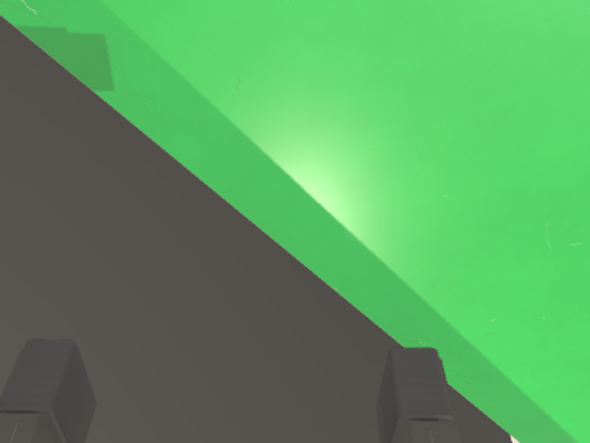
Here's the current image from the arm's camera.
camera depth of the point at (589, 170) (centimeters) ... 29.1
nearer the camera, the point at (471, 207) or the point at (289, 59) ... point at (289, 59)
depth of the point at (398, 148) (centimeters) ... 28.3
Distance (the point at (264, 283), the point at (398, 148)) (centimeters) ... 18.2
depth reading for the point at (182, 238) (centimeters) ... 37.6
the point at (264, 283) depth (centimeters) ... 42.7
